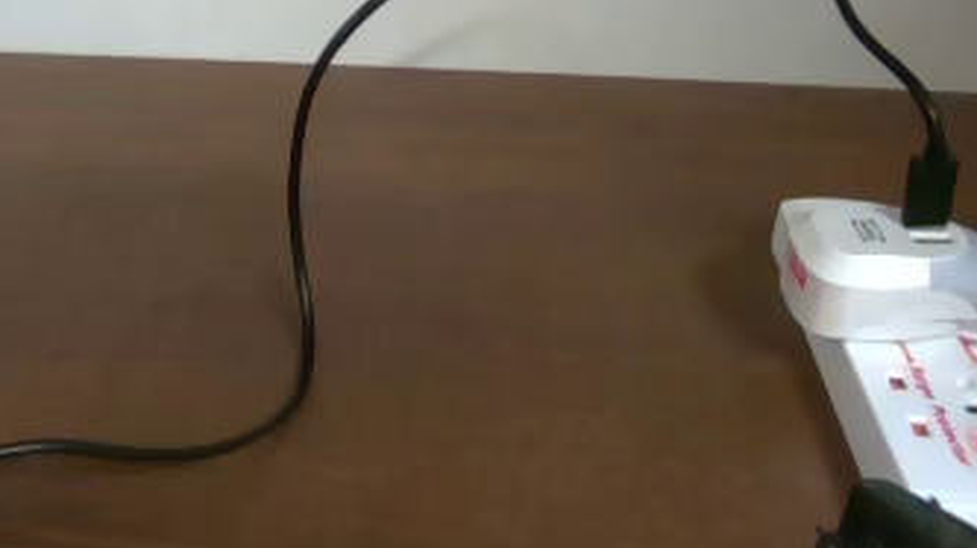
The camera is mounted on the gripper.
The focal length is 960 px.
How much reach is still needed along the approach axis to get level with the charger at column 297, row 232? ~31.2 cm.
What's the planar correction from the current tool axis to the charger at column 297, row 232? Left by 4.2 cm and down by 13.5 cm.
